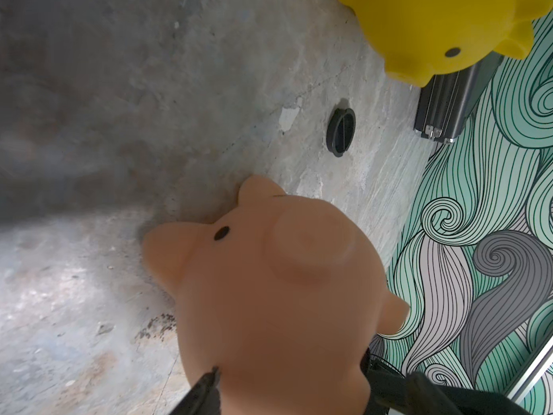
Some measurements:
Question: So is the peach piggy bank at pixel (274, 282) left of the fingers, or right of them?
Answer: left

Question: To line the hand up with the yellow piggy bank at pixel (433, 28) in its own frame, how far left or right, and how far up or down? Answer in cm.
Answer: right by 6.3 cm, up by 11.3 cm

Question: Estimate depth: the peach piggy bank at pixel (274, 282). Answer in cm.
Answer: around 10.2 cm

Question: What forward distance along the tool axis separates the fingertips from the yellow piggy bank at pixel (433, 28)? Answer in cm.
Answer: around 10.6 cm

